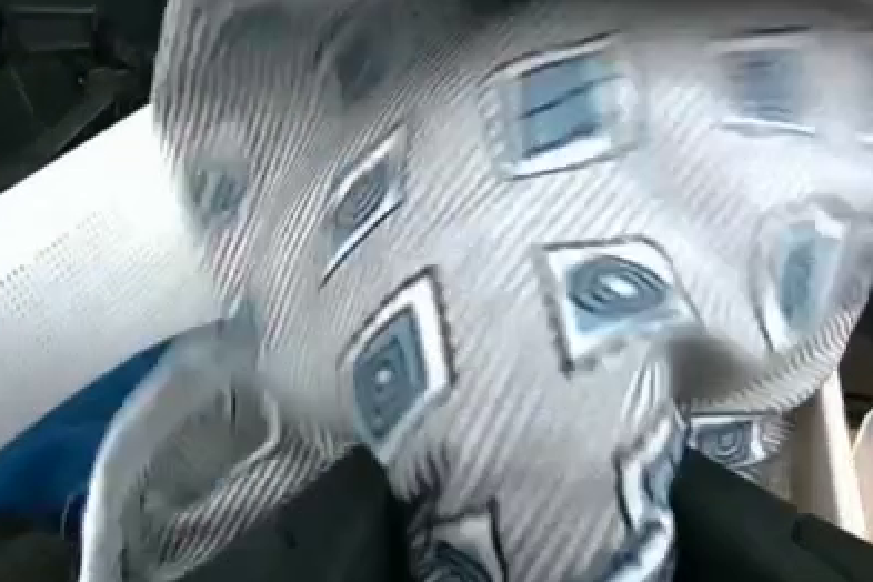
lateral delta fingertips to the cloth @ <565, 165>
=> 0.5 centimetres to the right
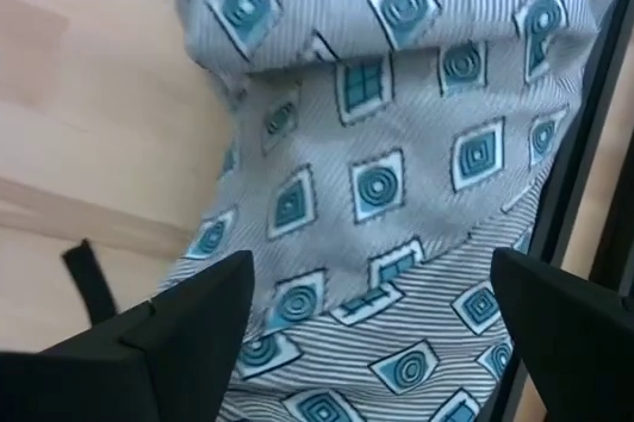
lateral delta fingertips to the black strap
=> 13.5 centimetres to the left
